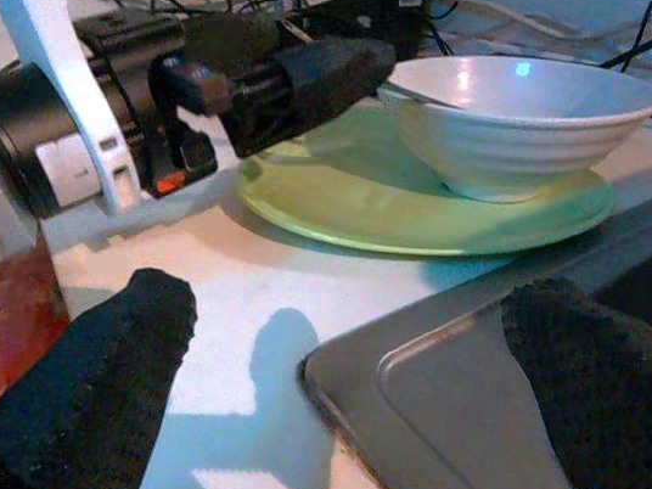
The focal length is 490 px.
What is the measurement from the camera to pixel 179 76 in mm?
160

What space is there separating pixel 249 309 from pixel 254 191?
94 millimetres

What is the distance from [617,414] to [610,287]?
0.196 metres

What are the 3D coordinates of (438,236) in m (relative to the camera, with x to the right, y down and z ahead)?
(0.058, -0.004, 0.256)

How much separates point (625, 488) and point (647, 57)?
0.507m

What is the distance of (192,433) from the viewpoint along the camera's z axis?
16.2 centimetres

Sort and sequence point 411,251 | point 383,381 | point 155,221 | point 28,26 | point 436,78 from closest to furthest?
point 28,26 → point 383,381 → point 411,251 → point 155,221 → point 436,78

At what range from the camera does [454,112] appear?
23.8 centimetres

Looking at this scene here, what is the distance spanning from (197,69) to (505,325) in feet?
0.402

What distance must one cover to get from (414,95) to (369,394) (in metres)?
0.156

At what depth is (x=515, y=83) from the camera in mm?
335

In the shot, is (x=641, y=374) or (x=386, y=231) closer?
(x=641, y=374)

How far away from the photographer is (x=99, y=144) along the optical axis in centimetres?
15.4

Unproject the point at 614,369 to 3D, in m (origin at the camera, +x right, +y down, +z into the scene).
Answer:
(0.042, 0.018, 0.071)

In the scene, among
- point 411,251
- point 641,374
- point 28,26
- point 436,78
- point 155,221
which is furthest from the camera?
point 436,78

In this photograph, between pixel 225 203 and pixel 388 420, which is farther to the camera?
pixel 225 203

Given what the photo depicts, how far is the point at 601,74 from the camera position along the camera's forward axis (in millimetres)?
305

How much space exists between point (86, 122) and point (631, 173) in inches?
14.00

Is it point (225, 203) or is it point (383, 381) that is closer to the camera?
point (383, 381)

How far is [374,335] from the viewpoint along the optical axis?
0.197 m

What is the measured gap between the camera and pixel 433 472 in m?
0.147

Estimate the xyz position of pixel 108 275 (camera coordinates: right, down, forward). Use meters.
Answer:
(-0.109, 0.015, 0.242)

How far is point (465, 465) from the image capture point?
5.89 inches
